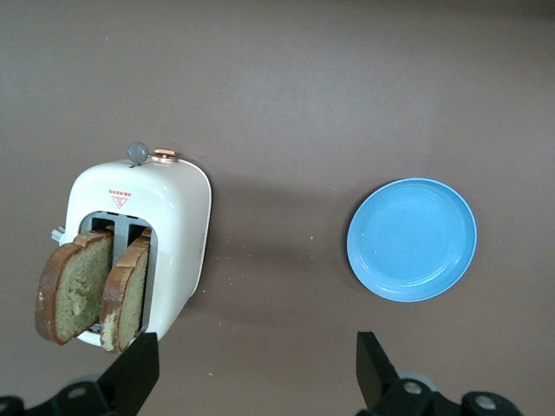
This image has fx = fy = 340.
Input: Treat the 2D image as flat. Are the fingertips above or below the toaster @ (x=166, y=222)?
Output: The fingertips appear below the toaster @ (x=166, y=222) in the 2D image.
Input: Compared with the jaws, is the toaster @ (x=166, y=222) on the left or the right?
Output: I'm going with left.
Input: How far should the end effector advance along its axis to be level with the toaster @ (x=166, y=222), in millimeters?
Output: I'd say 206 mm.
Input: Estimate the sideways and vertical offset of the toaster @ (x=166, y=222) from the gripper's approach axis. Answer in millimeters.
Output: Shift 115 mm to the left and 33 mm up.
